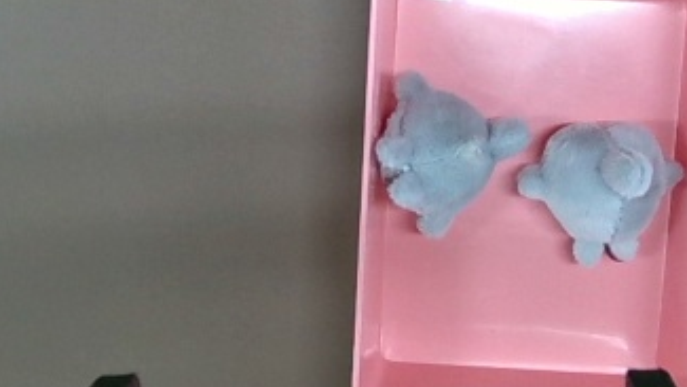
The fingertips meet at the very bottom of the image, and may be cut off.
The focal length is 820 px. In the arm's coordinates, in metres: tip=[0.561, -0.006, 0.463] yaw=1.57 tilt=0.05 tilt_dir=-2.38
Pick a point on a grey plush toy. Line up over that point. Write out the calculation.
Grey plush toy: pixel (440, 149)
Spot straight below the gripper: (436, 128)
Gap right in the picture ≈ 0.002 m
Gap up in the picture ≈ -0.014 m
Picture right, in the arm's axes = (cos(yaw), sin(yaw)) = (cos(1.57), sin(1.57)) = (0.001, 1.000)
Picture up, in the arm's axes = (-sin(yaw), cos(yaw)) = (-1.000, 0.001)
Move = gap right · picture right + gap up · picture up = 0.002 · (0.001, 1.000) + (-0.014) · (-1.000, 0.001) = (0.014, 0.002) m
Goal = tip + move = (0.561, -0.006) + (0.014, 0.002) = (0.575, -0.004) m
Distance to move = √(0.014² + 0.002²) = 0.014 m
Lined up before the move (within 0.02 m)? 0.014 < 0.02, so yes
